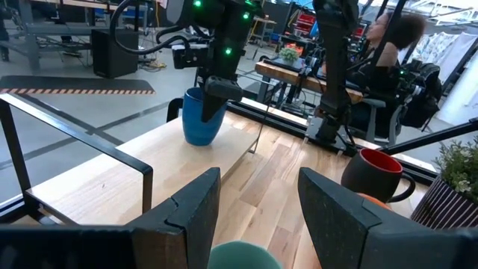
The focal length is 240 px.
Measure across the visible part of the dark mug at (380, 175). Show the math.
True size ≈ 15.0 cm
Edge pixels: (348, 164), (414, 188)
Apparent size = √((414 − 348)² + (188 − 164)²) = 70 px
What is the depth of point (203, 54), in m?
0.389
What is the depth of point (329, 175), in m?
0.608
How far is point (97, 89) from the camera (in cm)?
285.3
